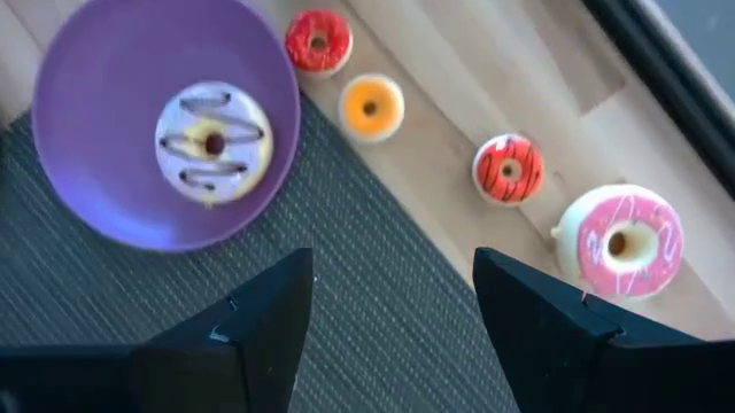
Question: Which direction, right or left, in the image should the pink donut near [621, 240] be carried to place it onto the red striped donut near [509, 169]? Answer in JSON.
Answer: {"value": "left"}

Question: Pushing the white-iced donut near [213, 140] over toward the pink donut near [621, 240]: right or left, camera view? Answer in JSON.
Answer: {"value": "right"}

Question: In standard image coordinates, is the x value of the white-iced donut near [213, 140] greater than half the image width? Answer in JSON.
Answer: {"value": "no"}

Question: If pixel rows were numbered from the bottom of the photo upward, which of the pink donut near [621, 240] or the red striped donut near [509, 169] would sit on a lower-numbered row? Answer in JSON.
Answer: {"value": "the pink donut"}

